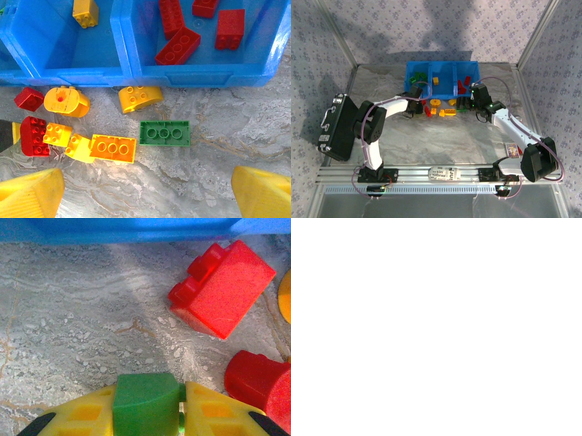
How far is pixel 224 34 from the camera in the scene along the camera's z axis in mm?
227

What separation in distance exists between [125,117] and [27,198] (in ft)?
0.664

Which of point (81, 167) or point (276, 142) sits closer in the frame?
point (276, 142)

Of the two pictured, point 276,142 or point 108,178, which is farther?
point 108,178

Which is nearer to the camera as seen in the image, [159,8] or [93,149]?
[93,149]

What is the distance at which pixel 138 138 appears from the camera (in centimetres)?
25.3

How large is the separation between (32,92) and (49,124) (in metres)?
0.068

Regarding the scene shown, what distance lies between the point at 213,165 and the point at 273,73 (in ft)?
0.407

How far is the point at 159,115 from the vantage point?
0.255m

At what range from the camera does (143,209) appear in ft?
0.746

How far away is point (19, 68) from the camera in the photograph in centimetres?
34.2

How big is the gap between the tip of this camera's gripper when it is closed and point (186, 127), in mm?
141

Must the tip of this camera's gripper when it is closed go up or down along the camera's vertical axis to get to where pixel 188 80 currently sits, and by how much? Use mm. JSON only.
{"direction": "up", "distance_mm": 71}

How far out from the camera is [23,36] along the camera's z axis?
0.225m

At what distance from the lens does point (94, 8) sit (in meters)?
0.313

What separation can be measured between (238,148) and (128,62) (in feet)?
0.559

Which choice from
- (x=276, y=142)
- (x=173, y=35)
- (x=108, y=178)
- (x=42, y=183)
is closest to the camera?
(x=42, y=183)

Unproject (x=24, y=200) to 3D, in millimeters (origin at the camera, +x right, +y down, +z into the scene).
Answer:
(-45, 34, 66)

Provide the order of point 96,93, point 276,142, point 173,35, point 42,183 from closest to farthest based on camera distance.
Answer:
point 42,183 → point 276,142 → point 173,35 → point 96,93

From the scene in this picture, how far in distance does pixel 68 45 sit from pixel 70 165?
0.654ft

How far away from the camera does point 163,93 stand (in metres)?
0.262

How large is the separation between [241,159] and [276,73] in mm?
122

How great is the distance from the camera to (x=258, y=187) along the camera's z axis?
0.241 ft

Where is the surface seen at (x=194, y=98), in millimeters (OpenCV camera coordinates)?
(68, -15, 249)

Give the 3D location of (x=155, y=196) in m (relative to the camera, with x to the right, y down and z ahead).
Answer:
(0.012, 0.113, 0.228)

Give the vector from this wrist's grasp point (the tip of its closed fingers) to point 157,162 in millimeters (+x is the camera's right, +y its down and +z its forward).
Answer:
(14, 37, 145)

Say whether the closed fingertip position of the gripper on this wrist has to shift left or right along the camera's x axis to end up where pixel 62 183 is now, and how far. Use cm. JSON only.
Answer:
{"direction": "left", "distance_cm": 4.5}
